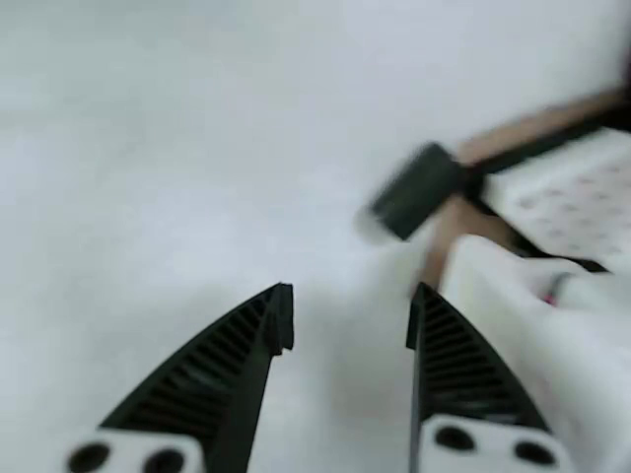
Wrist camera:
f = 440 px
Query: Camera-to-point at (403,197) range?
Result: Close to 14.9 centimetres.
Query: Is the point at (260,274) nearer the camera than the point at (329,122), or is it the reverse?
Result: The point at (329,122) is closer to the camera.
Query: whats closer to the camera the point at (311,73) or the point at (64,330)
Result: I'd say the point at (311,73).
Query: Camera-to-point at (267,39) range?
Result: Close to 13.9 centimetres.
